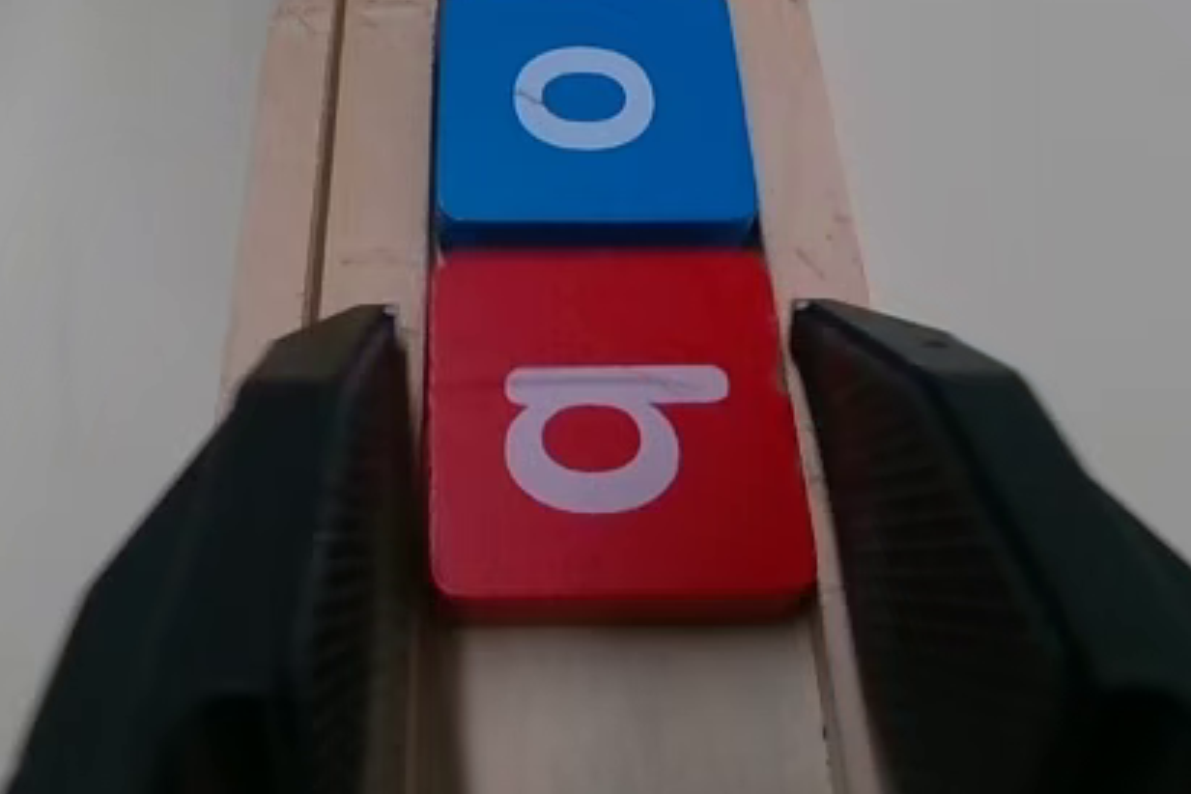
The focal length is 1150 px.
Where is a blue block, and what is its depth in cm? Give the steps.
Location: (592, 126)
Endpoints: (439, 114), (743, 114)
Apparent size = 743 - 439 = 304 px
Actual size ≈ 3.1 cm
Depth = focal length × actual size / apparent size = 1150 × 3.1 / 304 = 11.7 cm
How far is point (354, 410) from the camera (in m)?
0.085
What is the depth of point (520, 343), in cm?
10.3
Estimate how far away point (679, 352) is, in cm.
10.2
